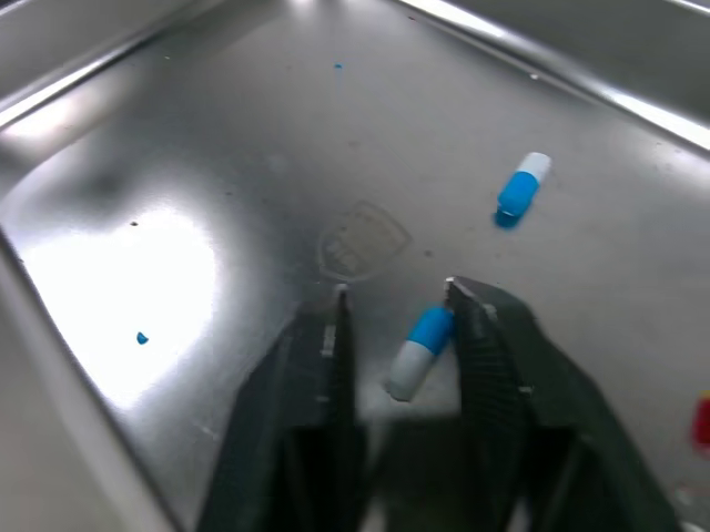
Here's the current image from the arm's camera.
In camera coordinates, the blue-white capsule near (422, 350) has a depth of 9.6 cm.
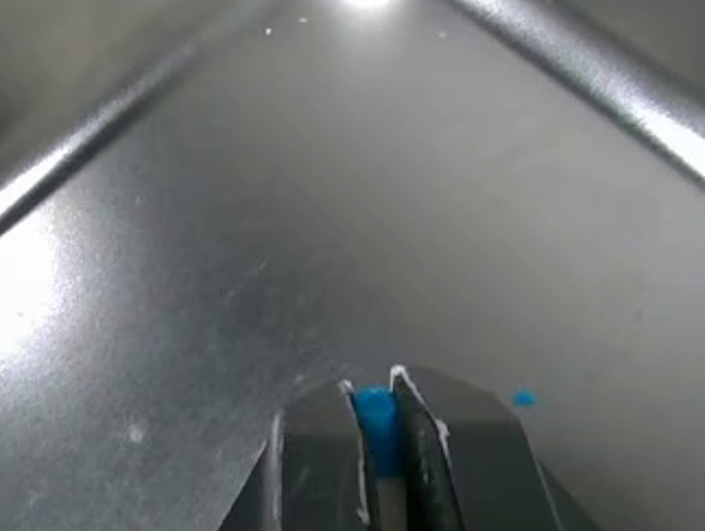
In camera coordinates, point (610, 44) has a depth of 12.4 cm.
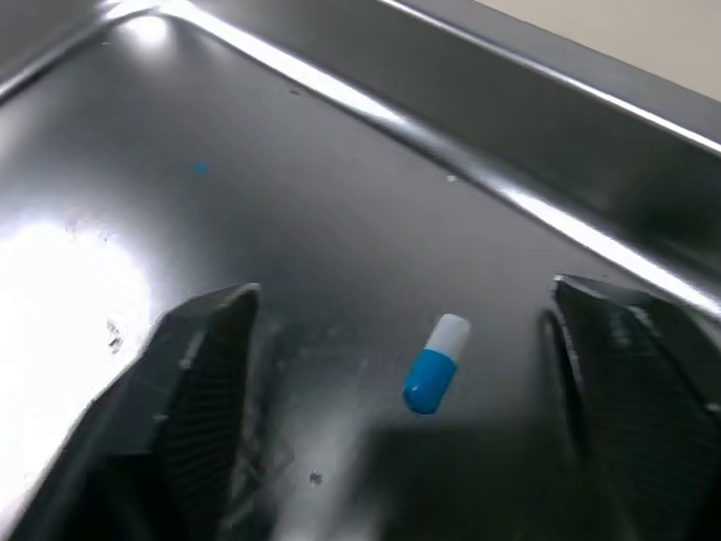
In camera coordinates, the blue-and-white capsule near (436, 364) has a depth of 9.9 cm.
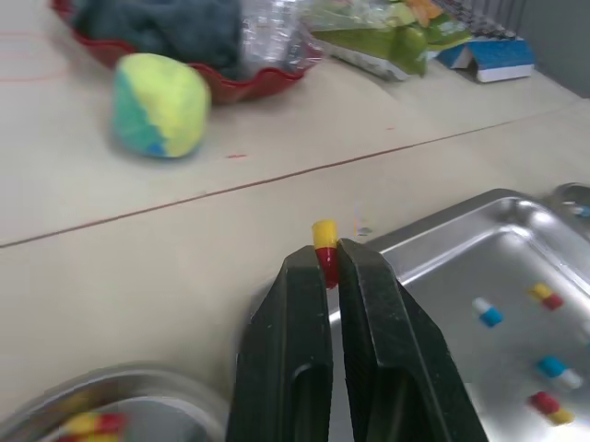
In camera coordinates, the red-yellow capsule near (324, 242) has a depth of 9.8 cm.
